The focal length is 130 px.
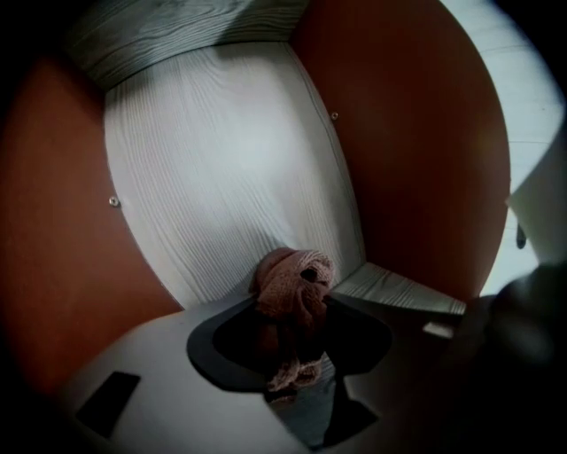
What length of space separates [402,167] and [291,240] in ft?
0.35

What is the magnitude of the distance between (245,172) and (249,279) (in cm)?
8.6

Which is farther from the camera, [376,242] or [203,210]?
[376,242]

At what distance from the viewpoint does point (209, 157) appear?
83 millimetres

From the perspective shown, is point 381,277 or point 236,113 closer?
point 236,113

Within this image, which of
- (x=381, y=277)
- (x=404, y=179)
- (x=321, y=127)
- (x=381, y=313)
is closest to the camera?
(x=381, y=313)

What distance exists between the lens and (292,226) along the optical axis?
0.11m

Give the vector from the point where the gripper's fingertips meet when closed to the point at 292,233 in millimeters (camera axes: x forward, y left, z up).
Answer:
(4, 1, 47)

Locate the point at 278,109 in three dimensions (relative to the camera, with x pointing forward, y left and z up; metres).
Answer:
(0.093, 0.005, 0.100)

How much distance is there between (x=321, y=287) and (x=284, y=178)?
0.09 metres

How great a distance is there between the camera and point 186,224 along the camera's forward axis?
8.4 centimetres

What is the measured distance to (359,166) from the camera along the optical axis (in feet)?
0.37

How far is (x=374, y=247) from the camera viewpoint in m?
0.14

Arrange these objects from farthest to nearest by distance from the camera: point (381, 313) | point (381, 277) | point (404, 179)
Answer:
point (381, 277) > point (404, 179) > point (381, 313)

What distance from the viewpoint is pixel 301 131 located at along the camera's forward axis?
10.3 centimetres

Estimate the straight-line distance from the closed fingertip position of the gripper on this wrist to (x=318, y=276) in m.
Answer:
0.03

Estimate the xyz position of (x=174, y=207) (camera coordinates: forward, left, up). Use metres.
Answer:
(0.079, 0.078, 0.013)

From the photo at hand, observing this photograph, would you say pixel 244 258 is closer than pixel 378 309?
No

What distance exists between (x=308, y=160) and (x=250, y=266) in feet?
0.34

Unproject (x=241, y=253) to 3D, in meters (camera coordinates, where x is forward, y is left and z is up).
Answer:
(0.101, 0.034, -0.021)

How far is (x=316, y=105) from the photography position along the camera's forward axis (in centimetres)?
10.3

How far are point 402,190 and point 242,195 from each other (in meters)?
0.13

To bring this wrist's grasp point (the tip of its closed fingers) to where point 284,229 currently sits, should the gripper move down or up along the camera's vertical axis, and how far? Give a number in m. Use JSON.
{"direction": "up", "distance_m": 0.051}

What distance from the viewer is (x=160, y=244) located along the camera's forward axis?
7.8 centimetres

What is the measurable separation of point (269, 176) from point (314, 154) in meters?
0.05

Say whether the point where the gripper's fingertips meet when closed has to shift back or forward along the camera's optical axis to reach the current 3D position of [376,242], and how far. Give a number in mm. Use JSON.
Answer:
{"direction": "forward", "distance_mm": 21}

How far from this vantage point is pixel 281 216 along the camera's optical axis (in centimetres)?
10.8
